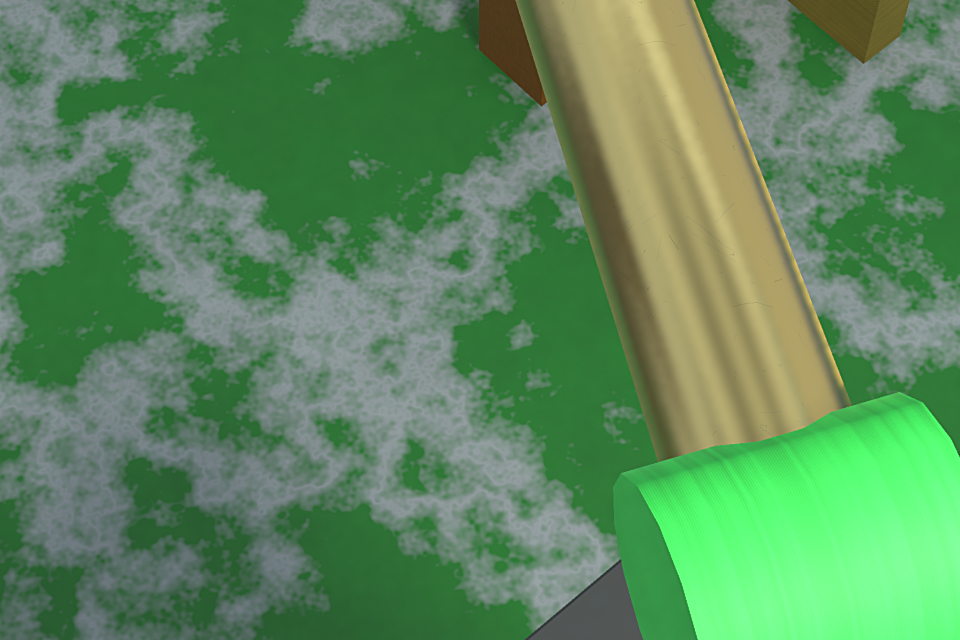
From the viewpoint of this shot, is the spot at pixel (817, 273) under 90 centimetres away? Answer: Nope.
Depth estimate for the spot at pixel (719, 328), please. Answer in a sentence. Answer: That's 59 centimetres.
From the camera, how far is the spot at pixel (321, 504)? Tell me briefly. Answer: About 211 centimetres from the camera.
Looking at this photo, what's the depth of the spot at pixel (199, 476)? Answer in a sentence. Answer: The depth is 212 centimetres.
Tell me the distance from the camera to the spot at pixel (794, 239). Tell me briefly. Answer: 225 centimetres, roughly.
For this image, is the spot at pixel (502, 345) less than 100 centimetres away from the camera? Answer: Nope.
